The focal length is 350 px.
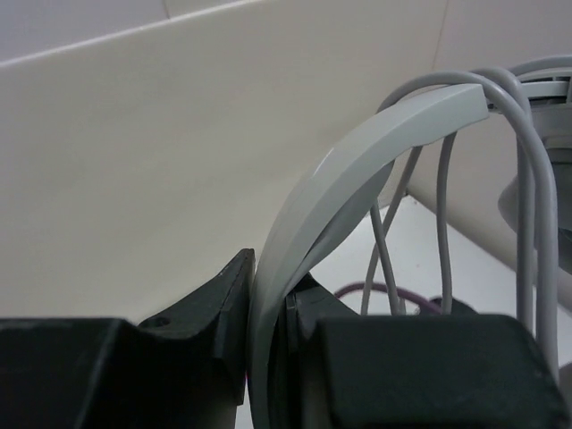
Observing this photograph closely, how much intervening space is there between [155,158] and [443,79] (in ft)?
1.696

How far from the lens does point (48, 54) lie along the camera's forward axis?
0.407 meters

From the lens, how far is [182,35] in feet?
1.532

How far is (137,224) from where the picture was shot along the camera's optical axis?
60.0cm

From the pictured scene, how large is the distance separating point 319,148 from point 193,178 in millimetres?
272

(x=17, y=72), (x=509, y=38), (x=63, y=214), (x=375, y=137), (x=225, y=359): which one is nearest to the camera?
(x=225, y=359)

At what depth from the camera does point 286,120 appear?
64.1 centimetres

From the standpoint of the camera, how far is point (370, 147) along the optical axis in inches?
3.60

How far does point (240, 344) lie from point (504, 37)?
79.6 cm

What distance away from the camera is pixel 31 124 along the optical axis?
43.4cm

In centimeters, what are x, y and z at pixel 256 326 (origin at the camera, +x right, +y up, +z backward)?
(-0.9, -3.0, -9.9)

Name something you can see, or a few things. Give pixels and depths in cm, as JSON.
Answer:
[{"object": "headband", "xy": [357, 152], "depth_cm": 9.3}]

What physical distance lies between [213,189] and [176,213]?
0.079 meters

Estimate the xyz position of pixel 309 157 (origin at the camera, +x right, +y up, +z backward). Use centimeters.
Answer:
(4.4, 12.9, -73.0)

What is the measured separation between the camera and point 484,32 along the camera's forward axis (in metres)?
0.679

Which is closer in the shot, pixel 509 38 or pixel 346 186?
pixel 346 186

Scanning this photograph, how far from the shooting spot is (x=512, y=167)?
2.445ft

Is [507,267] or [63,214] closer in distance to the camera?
[63,214]
